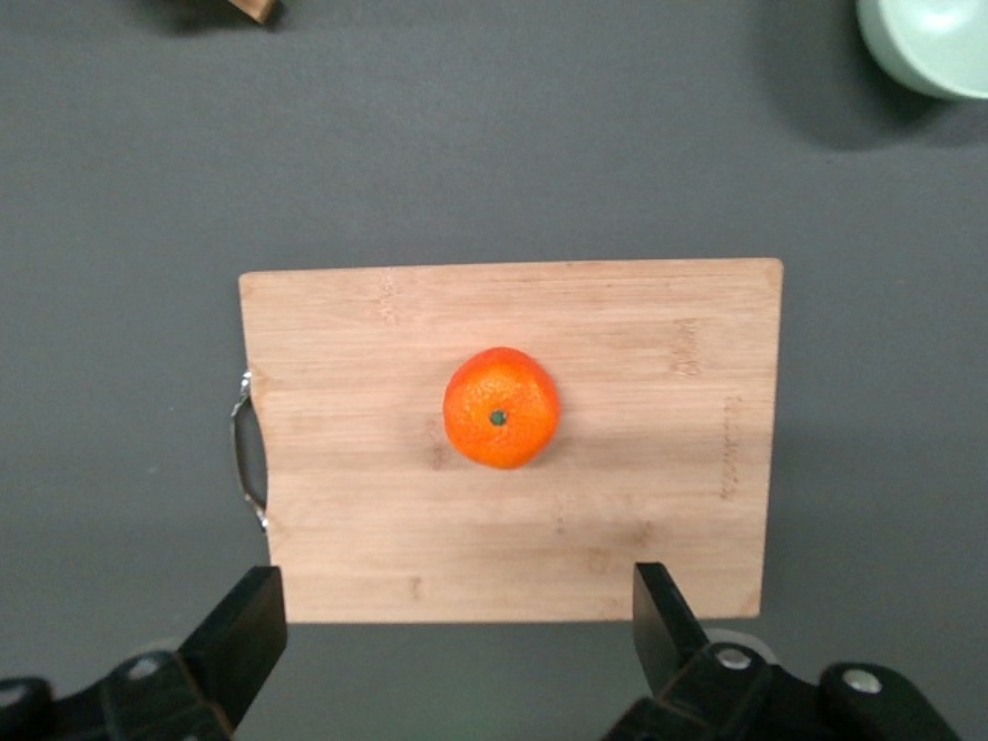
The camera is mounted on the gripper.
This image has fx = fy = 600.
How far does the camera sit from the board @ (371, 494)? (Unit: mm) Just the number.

391

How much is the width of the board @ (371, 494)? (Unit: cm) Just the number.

32.5

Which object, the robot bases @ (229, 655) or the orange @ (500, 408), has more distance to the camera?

orange

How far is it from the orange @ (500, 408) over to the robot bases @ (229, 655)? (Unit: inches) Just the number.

8.5

